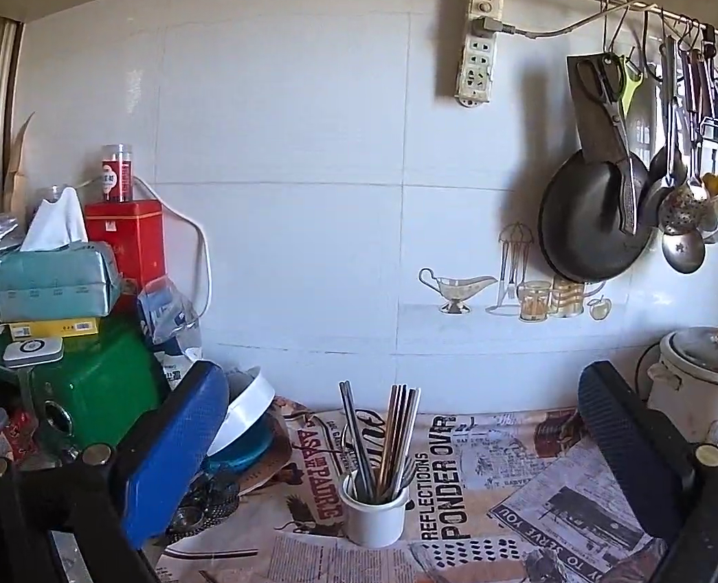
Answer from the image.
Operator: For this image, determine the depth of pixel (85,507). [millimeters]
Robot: 62 millimeters
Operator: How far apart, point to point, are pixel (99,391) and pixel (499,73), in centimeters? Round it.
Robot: 77 centimeters
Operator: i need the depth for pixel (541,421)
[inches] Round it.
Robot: 29 inches
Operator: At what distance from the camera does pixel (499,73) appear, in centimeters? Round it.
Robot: 59 centimeters
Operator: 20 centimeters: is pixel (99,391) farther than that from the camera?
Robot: yes
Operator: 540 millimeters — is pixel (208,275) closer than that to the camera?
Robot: no
